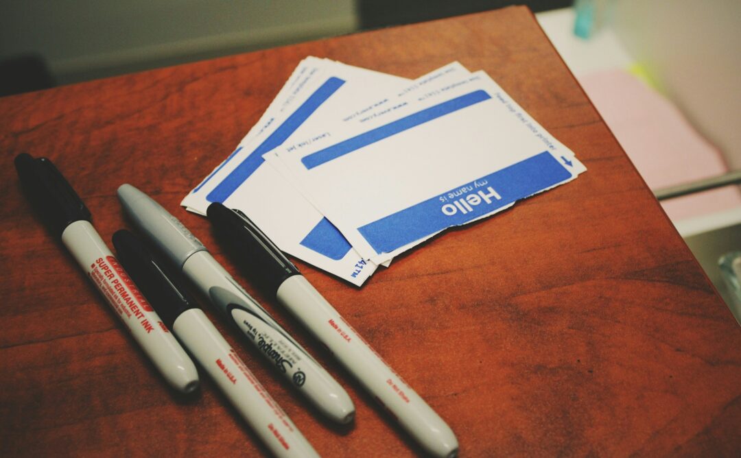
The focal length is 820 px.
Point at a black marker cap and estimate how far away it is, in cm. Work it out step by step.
Position in the image: (151, 278)
Endpoints: (116, 232), (179, 315)
Size in the image = sqrt((179 - 116)**2 + (315 - 232)**2) = 104 px
Real size ~ 3.8 cm
Distance = focal length * real size / size in the image = 820 * 3.8 / 104 = 30.0 cm
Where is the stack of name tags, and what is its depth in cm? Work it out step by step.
Position in the image: (380, 164)
Endpoints: (184, 199), (564, 146)
Size in the image = sqrt((564 - 184)**2 + (199 - 146)**2) = 384 px
Real size ~ 16.4 cm
Distance = focal length * real size / size in the image = 820 * 16.4 / 384 = 35.0 cm
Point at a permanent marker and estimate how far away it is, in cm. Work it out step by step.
Position in the image: (239, 306)
Endpoints: (121, 186), (352, 419)
Size in the image = sqrt((352 - 121)**2 + (419 - 186)**2) = 328 px
Real size ~ 11.8 cm
Distance = focal length * real size / size in the image = 820 * 11.8 / 328 = 29.5 cm
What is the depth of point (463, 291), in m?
0.31
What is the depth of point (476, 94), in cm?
38.1
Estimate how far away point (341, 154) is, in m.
0.36
